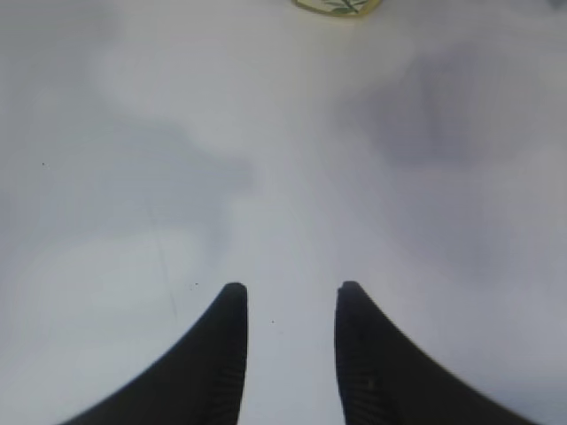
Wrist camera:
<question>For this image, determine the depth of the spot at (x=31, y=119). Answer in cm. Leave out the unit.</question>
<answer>26.0</answer>
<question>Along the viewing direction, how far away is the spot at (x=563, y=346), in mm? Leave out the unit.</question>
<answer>281</answer>
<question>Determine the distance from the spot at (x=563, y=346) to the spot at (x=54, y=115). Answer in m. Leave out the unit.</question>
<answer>0.348</answer>
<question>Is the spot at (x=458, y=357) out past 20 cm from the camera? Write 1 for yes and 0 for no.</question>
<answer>1</answer>
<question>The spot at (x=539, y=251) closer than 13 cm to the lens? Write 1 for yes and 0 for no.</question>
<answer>0</answer>
